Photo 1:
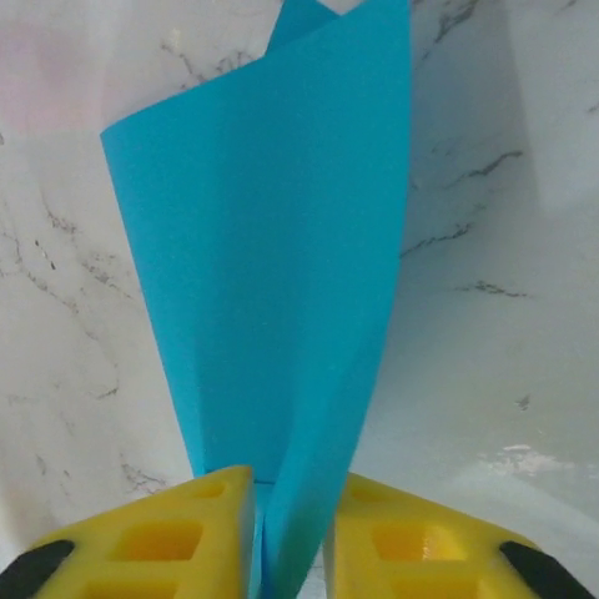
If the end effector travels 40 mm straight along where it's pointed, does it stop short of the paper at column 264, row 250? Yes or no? no
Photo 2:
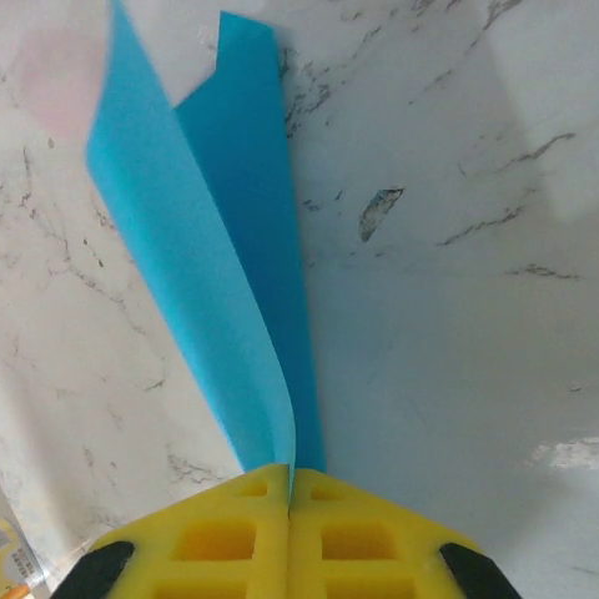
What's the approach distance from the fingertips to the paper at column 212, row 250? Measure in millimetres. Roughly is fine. 50 mm
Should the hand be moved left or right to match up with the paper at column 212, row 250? left
